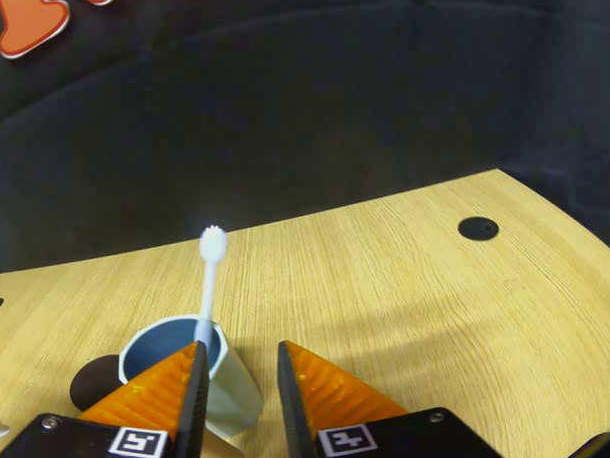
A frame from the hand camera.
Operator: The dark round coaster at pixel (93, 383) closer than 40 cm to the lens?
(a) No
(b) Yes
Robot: b
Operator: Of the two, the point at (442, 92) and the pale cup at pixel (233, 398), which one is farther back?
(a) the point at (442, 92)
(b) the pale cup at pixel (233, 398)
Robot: a
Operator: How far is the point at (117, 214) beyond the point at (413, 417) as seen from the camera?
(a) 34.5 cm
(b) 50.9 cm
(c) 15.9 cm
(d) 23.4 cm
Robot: a
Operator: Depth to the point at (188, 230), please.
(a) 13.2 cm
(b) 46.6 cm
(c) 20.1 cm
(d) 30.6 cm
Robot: b
